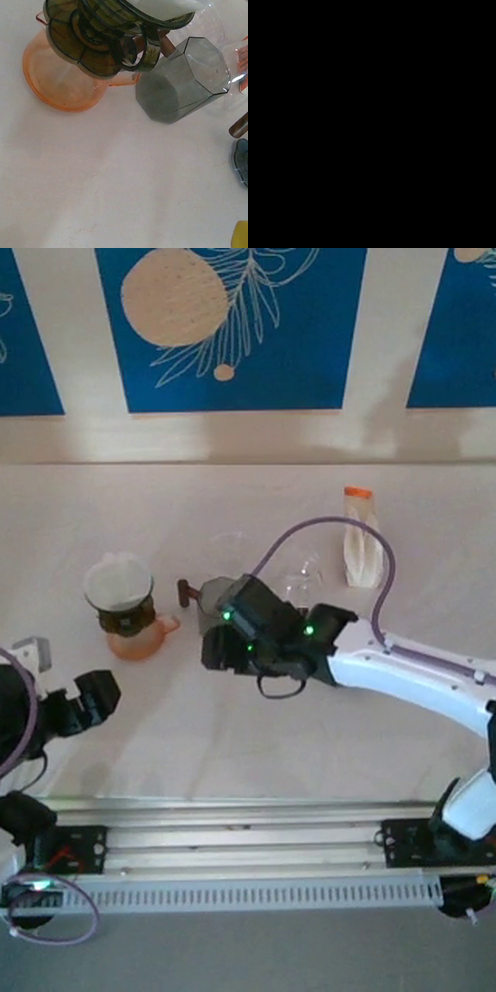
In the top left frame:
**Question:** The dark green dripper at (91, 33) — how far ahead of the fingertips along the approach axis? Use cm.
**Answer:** 14.9 centimeters more.

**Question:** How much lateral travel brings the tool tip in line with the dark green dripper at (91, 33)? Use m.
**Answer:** 0.012 meters left, more or less.

